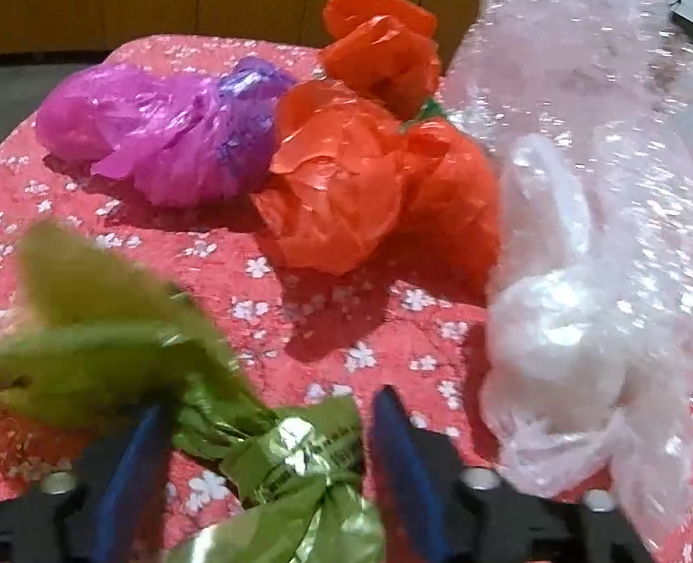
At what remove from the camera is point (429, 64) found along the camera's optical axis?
197 millimetres

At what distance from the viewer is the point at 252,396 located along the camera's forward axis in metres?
0.107

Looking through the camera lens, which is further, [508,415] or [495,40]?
[495,40]

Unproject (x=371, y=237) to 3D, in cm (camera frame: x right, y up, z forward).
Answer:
(0.7, 1.2, 11.9)

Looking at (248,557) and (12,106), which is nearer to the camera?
(248,557)

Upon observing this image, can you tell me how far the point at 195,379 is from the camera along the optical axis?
104mm

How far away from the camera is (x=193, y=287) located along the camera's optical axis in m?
0.146

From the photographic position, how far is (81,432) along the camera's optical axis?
10.0 cm

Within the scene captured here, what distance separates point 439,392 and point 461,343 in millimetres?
24

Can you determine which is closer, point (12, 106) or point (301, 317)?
point (301, 317)

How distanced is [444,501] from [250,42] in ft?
1.253

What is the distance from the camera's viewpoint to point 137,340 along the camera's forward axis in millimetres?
90

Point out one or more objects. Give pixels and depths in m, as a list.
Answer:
- green bag (280, 539): 0.086 m
- purple bag (162, 136): 0.144 m

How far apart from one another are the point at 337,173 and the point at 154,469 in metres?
0.090

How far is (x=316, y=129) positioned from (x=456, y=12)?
1.479 metres

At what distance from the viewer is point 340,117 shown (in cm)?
12.5

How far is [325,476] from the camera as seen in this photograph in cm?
9.8

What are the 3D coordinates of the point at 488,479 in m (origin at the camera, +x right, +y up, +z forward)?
(0.030, -0.040, 0.078)
